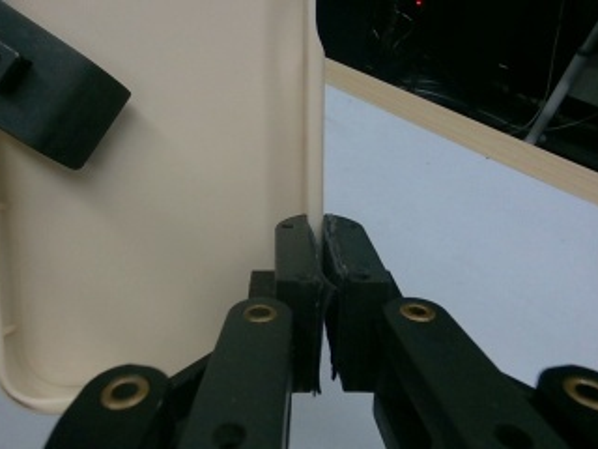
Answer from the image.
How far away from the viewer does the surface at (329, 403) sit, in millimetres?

Somewhere near 198mm.

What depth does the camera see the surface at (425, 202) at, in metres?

0.314m.

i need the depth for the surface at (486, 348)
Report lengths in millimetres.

About 230mm.

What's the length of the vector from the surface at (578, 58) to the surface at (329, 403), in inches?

Around 60.5in, point to point.

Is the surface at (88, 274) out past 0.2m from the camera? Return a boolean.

false

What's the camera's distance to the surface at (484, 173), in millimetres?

Depth: 350mm.

